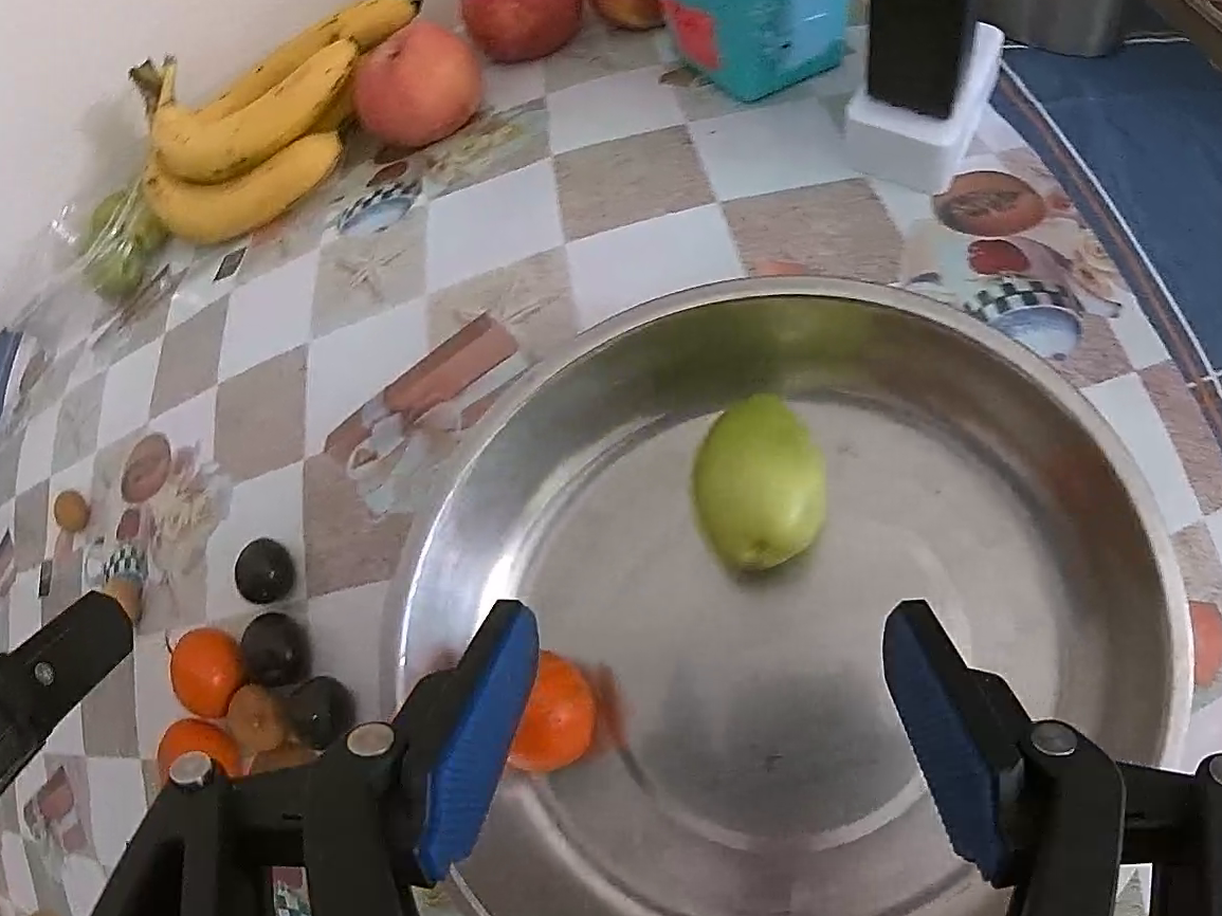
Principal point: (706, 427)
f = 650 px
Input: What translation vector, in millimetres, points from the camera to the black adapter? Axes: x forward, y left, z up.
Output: (186, -77, 151)
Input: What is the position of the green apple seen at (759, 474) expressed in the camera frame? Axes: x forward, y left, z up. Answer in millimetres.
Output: (183, -15, -8)
